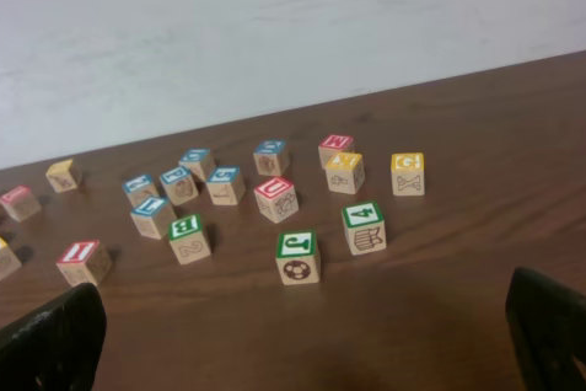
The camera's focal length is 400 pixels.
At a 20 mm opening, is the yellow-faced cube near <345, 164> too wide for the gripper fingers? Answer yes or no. Yes.
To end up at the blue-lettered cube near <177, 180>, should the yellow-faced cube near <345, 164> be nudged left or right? left
